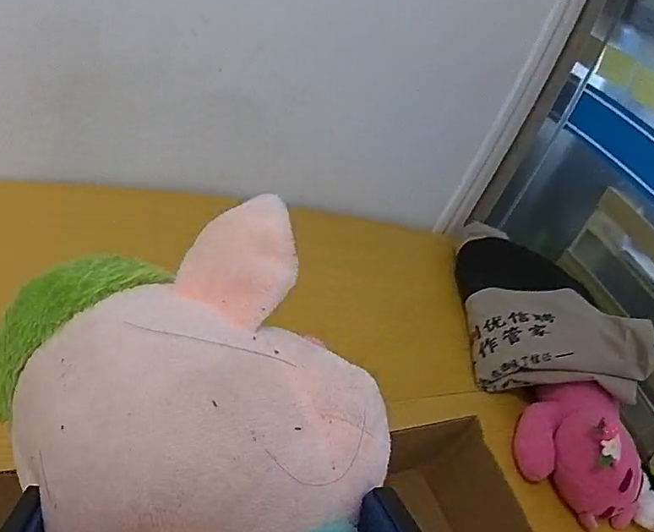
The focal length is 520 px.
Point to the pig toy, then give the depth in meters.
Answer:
(207,452), 0.093 meters

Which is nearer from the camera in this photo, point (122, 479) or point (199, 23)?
point (122, 479)

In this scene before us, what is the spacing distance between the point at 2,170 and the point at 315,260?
17.65 inches

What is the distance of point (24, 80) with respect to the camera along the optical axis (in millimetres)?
516

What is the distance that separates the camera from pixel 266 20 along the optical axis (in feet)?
2.082

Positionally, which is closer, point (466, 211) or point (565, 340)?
point (565, 340)

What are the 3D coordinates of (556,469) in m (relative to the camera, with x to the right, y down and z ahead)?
(0.305, 0.238, 0.580)

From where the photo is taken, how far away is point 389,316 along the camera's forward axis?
71.2 cm

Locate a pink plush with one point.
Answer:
[576, 452]

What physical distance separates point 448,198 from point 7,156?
811 mm

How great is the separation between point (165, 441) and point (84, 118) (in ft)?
2.009

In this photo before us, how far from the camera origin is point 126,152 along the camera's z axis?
2.148ft

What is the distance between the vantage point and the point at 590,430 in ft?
1.866

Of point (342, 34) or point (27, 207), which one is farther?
point (342, 34)

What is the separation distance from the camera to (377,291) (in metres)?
0.753

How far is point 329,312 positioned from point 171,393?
0.557 metres

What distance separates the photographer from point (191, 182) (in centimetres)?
73.8

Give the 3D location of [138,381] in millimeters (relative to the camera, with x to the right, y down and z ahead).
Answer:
(-39, 24, 100)

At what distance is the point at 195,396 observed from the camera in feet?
0.327
